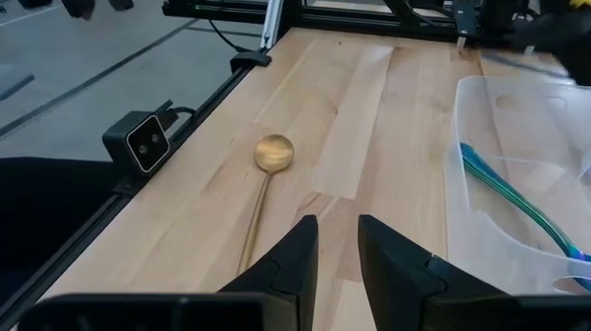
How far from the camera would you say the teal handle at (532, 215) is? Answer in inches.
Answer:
The image puts the teal handle at (532, 215) at a depth of 10.2 inches.
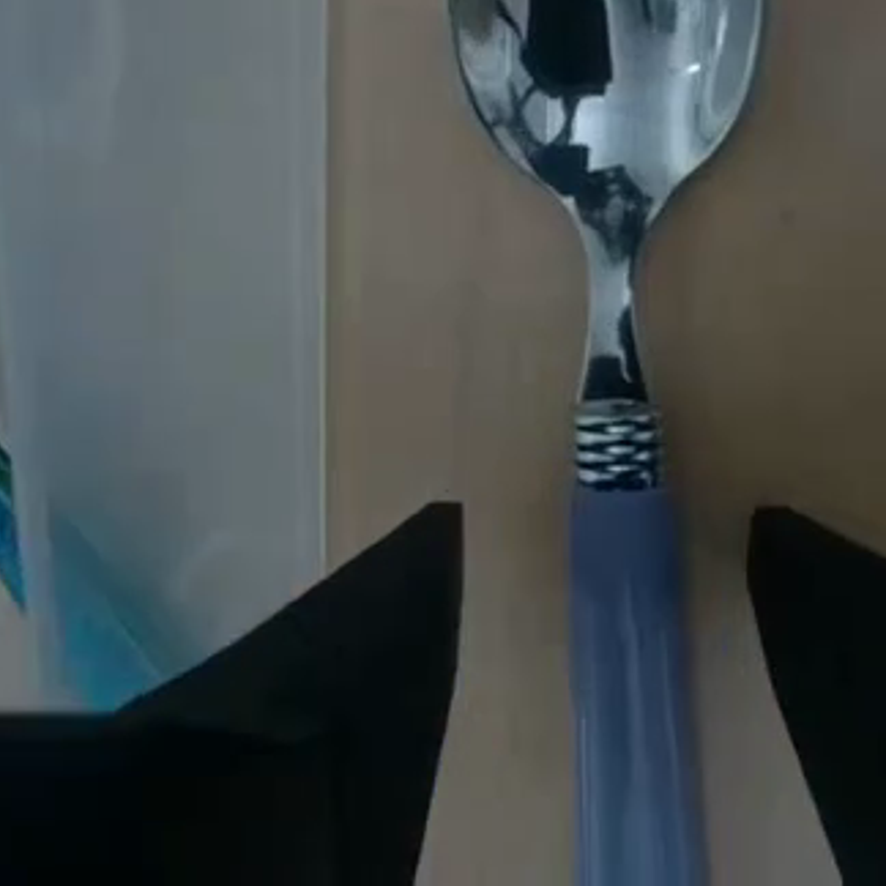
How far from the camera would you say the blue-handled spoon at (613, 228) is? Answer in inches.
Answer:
The image puts the blue-handled spoon at (613, 228) at a depth of 4.0 inches.
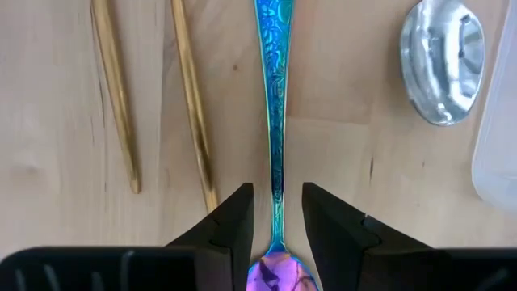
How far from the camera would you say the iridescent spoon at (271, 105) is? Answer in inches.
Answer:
The image puts the iridescent spoon at (271, 105) at a depth of 4.2 inches.
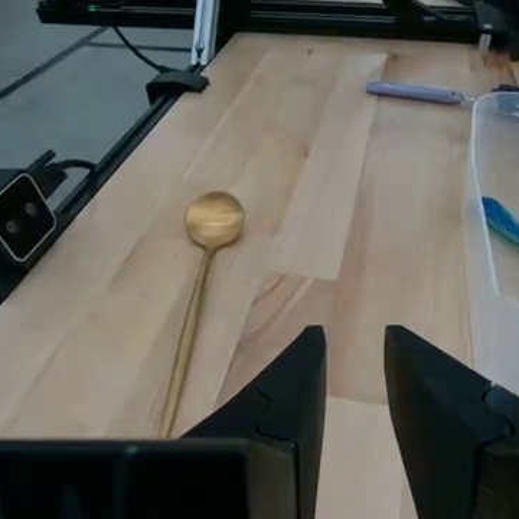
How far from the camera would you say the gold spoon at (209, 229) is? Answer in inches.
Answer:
The image puts the gold spoon at (209, 229) at a depth of 12.0 inches.
